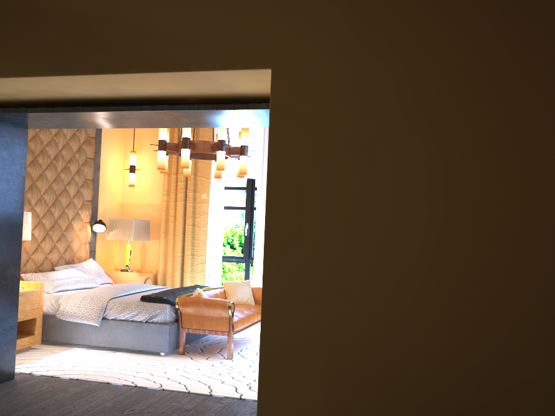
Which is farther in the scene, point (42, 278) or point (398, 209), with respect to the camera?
point (42, 278)

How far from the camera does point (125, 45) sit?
3.24 meters

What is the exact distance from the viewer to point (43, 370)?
4.88m

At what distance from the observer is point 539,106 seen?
266 centimetres

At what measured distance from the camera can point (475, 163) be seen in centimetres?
272

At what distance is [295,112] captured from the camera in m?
2.97

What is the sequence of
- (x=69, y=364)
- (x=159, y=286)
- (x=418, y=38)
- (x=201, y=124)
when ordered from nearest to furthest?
(x=418, y=38) → (x=201, y=124) → (x=69, y=364) → (x=159, y=286)

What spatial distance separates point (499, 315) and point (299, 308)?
3.24 feet

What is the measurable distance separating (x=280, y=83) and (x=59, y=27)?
145 centimetres

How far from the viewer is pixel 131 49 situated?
3.23 metres

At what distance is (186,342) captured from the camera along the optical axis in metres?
6.02

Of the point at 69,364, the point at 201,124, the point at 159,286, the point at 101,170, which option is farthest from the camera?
the point at 101,170

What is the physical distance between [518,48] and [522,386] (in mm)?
1633

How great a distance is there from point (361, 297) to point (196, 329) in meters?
3.23

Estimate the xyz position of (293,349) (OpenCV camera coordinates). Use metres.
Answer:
(0.08, 0.75, 2.89)

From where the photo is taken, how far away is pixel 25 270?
6404mm

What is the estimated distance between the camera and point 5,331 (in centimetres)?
451

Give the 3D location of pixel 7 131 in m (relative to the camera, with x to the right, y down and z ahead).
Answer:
(-2.18, -0.62, 4.49)

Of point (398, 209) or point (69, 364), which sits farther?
point (69, 364)

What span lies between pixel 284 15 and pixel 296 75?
34cm

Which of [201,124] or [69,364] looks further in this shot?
[69,364]

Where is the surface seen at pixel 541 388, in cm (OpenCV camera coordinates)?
(125, 85, 258)

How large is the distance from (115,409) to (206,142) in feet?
9.70
